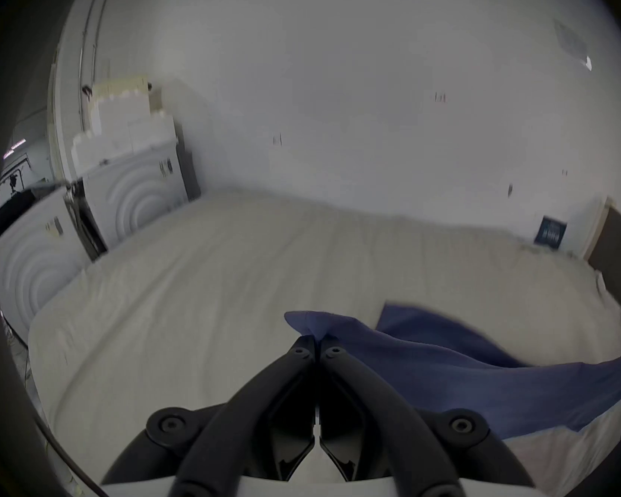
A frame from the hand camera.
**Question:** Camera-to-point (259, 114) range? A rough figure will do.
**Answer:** Around 31 inches

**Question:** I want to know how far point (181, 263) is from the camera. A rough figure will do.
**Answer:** Around 20 inches

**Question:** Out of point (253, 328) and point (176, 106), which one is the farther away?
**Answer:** Point (176, 106)

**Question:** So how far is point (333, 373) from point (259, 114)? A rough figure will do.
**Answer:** Around 39 inches

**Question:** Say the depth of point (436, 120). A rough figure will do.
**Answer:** Around 22 inches

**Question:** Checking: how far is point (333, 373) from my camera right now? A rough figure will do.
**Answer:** Around 3 inches

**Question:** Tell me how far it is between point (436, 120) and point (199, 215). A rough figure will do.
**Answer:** Around 38 inches

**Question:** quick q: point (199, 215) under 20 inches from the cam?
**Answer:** No

